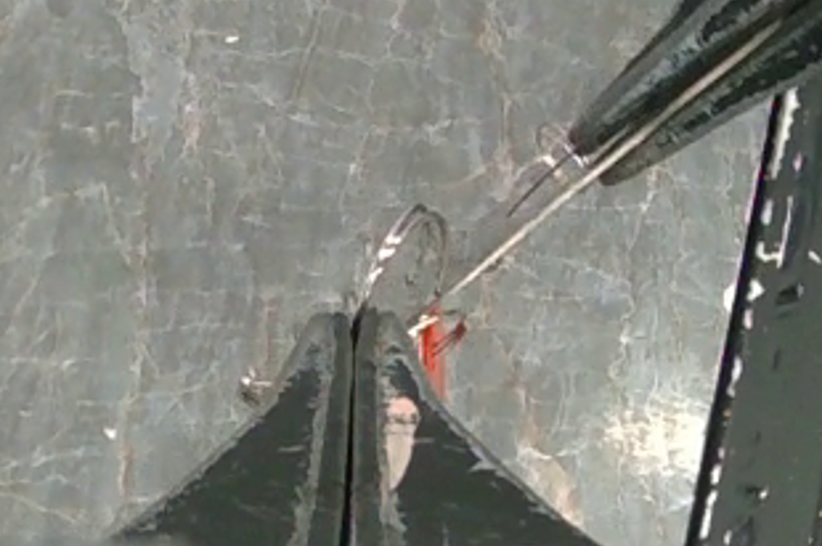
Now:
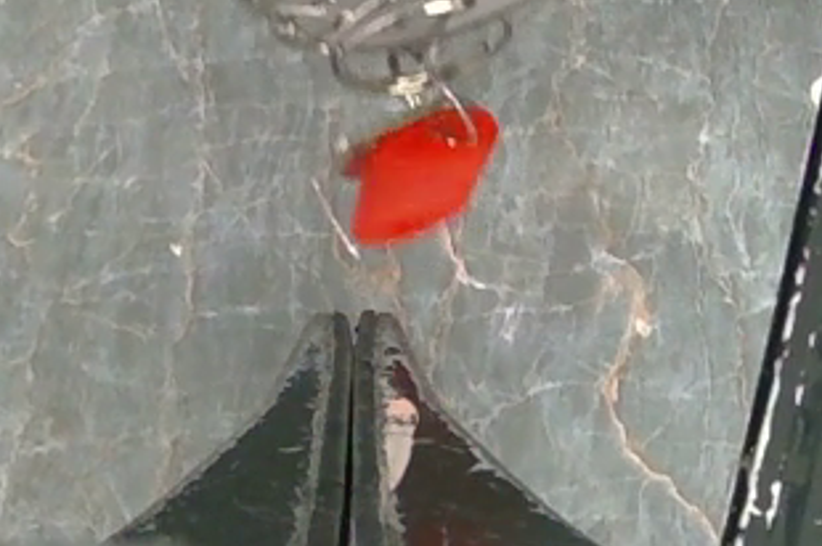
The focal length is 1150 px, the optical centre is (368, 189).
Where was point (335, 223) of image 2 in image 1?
hidden
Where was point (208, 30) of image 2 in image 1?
[153, 217]
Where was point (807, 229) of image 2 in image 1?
[722, 429]
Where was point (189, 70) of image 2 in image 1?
[132, 255]
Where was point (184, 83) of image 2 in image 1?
[126, 268]
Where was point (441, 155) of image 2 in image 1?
hidden
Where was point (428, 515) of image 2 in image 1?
on the gripper
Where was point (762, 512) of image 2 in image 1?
out of view
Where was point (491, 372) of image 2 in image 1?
out of view
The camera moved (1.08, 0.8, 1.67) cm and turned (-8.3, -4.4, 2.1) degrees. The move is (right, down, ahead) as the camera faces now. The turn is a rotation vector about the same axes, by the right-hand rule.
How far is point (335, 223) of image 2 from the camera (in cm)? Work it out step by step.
In image 1: hidden, so can't triangulate
Depth ~ 41.9 cm
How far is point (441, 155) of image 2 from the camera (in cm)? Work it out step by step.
In image 1: hidden, so can't triangulate
Depth ~ 18.2 cm
